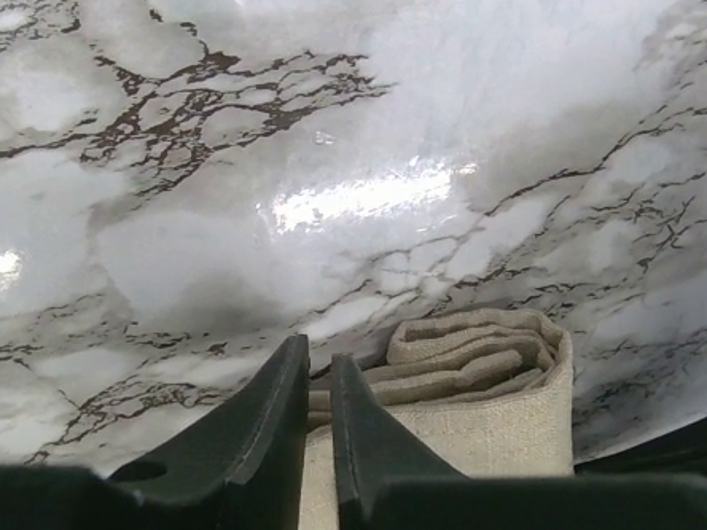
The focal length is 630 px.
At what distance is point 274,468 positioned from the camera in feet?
0.314

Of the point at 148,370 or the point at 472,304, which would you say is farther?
the point at 472,304

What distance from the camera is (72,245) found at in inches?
5.50

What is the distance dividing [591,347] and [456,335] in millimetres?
60

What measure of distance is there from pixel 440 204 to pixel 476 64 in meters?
0.036

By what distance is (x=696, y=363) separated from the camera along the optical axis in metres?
0.227

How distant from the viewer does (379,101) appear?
0.150 meters

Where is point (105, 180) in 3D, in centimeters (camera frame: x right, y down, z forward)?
(-5.5, -1.9, 13.7)

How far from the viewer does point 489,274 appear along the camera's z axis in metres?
0.181

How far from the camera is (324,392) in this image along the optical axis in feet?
0.570

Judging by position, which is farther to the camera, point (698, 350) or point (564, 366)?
point (698, 350)

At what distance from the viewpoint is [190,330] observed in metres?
0.158

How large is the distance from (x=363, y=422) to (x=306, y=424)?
0.058m

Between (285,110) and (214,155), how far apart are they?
0.063 feet

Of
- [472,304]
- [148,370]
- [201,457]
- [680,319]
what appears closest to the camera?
[201,457]

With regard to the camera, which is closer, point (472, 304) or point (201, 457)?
point (201, 457)

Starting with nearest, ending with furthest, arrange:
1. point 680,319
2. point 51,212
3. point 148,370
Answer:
point 51,212 → point 148,370 → point 680,319

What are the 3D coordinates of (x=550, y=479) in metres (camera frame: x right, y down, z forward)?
(0.011, 0.012, 0.034)

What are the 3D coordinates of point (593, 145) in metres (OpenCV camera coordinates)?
(0.066, -0.033, 0.174)

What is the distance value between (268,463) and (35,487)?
60 millimetres

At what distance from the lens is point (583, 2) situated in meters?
0.156

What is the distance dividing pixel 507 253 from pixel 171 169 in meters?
0.095

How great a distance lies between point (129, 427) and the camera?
0.535 ft
